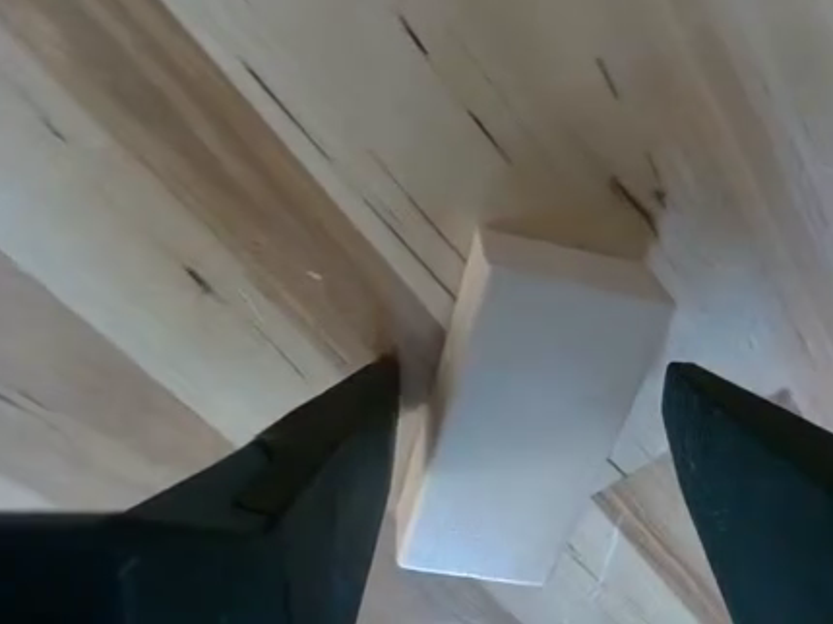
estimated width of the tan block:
3cm
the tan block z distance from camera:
9cm
